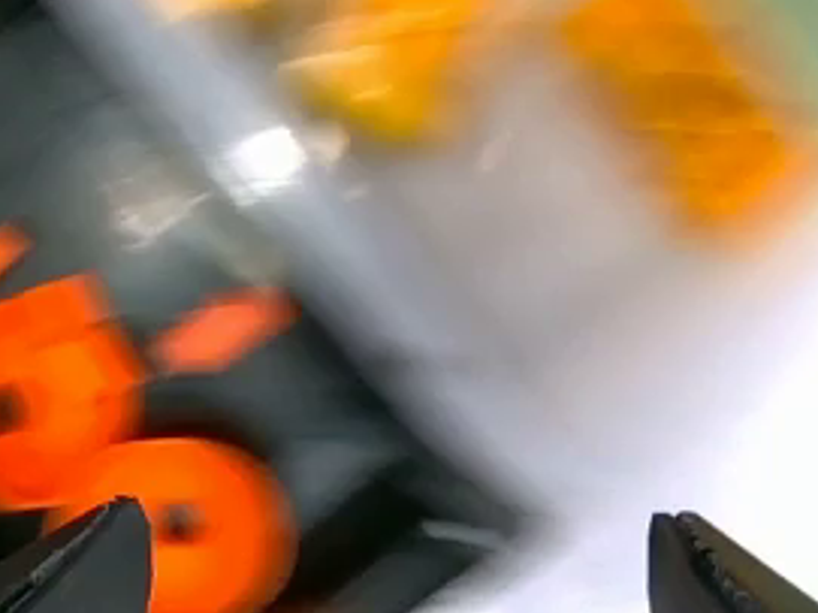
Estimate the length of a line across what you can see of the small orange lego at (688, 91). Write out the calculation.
Real span: about 2.8 cm
Edges: (628, 130), (743, 58)
Span in the image = sqrt((743 - 628)^2 + (130 - 58)^2) = 136 px
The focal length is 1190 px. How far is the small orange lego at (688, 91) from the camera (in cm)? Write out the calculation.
Depth = focal length * real span / span in the image = 1190 * 2.8 / 136 = 24.5 cm
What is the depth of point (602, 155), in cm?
28.8
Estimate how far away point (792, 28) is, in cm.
24.6
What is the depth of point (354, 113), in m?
0.269
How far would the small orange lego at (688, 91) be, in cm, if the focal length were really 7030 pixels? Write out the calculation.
Depth = focal length * real span / span in the image = 7030 * 2.8 / 136 = 144.7 cm
